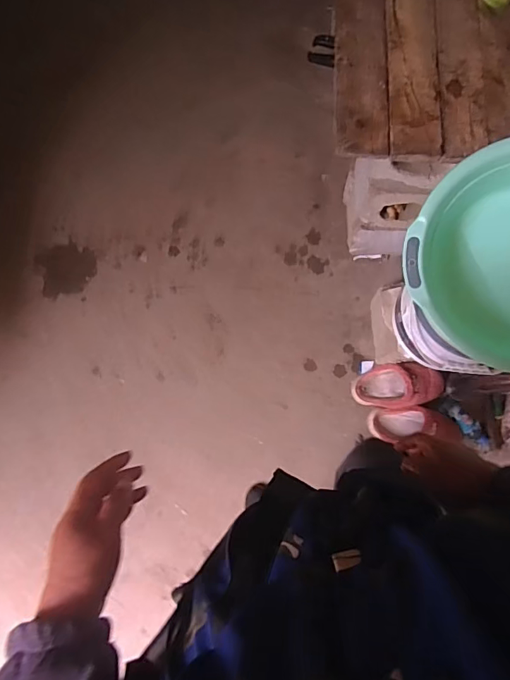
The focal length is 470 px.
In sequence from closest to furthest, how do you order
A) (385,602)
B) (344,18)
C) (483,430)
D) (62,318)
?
(385,602) → (344,18) → (483,430) → (62,318)

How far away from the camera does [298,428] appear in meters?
1.347

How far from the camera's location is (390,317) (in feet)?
3.878

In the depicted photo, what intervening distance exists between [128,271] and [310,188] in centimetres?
62.9

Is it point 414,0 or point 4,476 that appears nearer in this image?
point 414,0

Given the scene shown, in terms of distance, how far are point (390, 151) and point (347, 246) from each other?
59.7cm

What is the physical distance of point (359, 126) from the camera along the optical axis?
83.0 cm

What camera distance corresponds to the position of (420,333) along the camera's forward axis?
3.275 ft

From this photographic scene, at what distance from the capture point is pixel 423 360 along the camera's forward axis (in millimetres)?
1074

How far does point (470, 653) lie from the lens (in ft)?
0.667

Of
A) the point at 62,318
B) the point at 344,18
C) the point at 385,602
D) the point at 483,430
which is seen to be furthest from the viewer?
the point at 62,318

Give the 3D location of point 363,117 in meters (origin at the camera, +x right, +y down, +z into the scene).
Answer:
(0.199, -0.405, 0.825)

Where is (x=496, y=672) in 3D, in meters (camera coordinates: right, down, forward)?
(0.102, 0.139, 0.193)

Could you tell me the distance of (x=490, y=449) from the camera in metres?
1.295

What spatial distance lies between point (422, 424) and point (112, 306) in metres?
0.965

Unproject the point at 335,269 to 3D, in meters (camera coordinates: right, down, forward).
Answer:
(0.253, -0.221, 1.422)

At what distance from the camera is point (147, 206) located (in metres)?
1.489

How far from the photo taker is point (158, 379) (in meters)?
1.388

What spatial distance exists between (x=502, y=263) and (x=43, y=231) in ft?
4.252

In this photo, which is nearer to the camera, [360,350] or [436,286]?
[436,286]

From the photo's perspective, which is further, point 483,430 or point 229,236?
point 229,236

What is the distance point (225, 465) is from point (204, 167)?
3.049 ft

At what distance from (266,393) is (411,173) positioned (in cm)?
71.5
